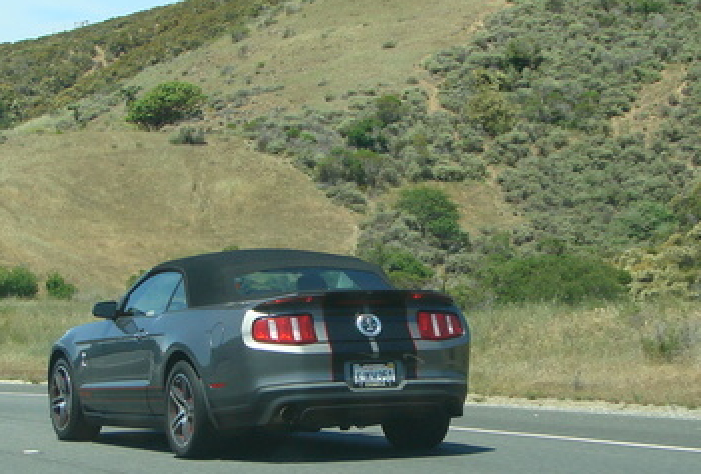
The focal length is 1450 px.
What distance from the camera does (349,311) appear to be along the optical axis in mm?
11183

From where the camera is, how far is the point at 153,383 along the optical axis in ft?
39.5

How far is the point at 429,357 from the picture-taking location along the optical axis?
37.4 feet

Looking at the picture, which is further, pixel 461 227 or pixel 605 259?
pixel 461 227

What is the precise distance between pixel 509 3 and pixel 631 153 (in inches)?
665

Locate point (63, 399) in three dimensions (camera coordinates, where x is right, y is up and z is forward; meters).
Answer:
(-2.73, -1.54, 13.76)

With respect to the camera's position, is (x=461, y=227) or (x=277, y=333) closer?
(x=277, y=333)

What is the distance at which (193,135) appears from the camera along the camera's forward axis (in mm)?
66699

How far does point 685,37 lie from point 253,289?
5673cm

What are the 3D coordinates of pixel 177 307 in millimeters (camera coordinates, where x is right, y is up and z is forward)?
(-1450, -586, 12130)

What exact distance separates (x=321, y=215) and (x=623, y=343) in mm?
37825

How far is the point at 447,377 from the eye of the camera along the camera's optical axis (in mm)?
11454

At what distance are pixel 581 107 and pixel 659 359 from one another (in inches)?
1723

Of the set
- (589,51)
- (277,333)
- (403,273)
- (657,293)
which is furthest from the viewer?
(589,51)

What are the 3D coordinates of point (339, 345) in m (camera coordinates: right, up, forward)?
(-0.08, -0.82, 11.04)

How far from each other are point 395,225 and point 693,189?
11.7 metres

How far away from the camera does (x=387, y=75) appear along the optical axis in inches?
2713

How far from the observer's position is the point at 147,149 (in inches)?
2636

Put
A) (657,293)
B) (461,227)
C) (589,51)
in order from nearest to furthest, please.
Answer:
(657,293)
(461,227)
(589,51)

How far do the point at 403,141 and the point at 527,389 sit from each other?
43.8m

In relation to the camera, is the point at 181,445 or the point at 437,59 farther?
the point at 437,59

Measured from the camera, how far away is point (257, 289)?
39.4 feet

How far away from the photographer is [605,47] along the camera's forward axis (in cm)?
6745
